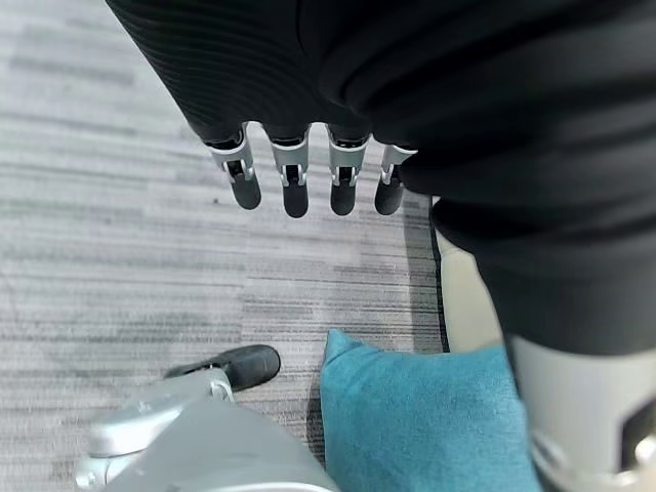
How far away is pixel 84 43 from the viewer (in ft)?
2.036

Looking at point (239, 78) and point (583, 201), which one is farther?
point (239, 78)

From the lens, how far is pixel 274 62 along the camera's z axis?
0.074 m

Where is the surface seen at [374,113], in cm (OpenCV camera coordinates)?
(0.8, -3.2, 6.7)

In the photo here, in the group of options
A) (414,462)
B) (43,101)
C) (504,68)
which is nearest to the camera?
(504,68)

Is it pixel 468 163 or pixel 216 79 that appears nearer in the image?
pixel 468 163

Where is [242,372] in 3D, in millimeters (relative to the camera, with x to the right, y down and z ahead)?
(-141, 164, 488)

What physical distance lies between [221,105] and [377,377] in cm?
38.5

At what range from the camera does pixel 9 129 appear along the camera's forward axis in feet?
1.783

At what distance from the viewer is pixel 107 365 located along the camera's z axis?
0.487m

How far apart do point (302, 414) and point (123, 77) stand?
0.712 meters

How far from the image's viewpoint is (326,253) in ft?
2.035

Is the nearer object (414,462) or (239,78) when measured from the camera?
(239,78)

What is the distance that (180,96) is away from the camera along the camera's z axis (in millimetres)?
89

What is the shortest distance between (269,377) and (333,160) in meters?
0.454

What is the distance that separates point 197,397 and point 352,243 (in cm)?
41.2

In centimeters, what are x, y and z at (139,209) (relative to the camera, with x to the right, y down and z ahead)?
(-33.8, -9.5, 55.8)

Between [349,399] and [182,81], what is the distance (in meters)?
0.426

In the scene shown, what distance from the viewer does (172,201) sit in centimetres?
57.6

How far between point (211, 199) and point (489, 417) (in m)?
0.542

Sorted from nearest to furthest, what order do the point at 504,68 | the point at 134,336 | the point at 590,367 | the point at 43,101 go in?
the point at 504,68, the point at 590,367, the point at 134,336, the point at 43,101

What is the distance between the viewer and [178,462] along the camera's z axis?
0.436 feet

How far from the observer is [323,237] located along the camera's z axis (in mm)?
629
